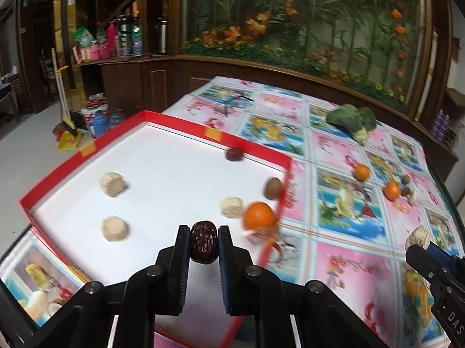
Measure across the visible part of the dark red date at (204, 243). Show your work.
Real span ≈ 2.5 cm
Edge pixels: (204, 220), (204, 264)
Apparent span = 264 - 220 = 44 px
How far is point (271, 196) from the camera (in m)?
0.240
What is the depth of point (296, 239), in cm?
20.5
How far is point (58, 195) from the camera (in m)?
0.218
